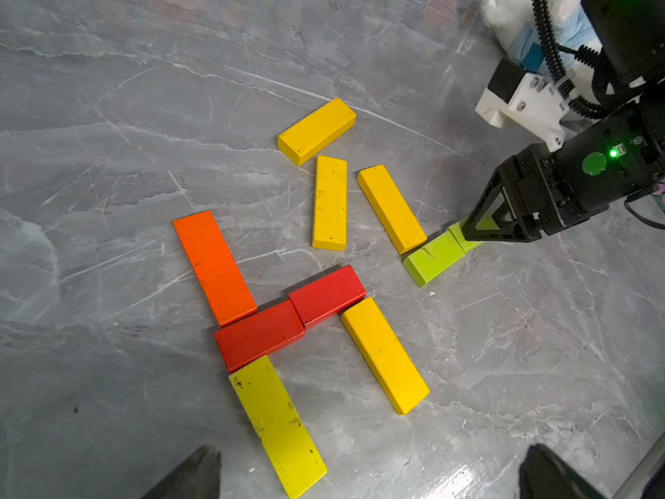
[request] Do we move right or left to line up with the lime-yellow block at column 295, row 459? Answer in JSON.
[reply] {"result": "left"}
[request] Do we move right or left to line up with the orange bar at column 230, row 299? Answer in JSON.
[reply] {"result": "left"}
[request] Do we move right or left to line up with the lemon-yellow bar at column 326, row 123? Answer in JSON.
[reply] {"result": "left"}
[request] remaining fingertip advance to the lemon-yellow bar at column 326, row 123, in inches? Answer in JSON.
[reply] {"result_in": 12}
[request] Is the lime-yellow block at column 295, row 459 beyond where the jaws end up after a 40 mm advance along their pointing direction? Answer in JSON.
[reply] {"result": true}
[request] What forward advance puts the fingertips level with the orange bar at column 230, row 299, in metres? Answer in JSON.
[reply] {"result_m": 0.14}
